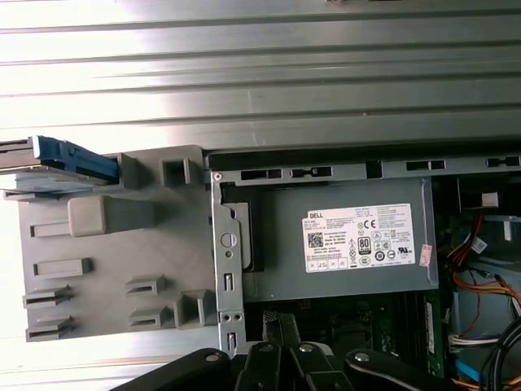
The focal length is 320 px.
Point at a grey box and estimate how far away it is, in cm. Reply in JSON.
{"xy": [285, 280], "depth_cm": 22.1}
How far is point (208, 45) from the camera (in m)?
0.384
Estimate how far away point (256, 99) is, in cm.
38.3
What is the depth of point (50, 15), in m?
0.381
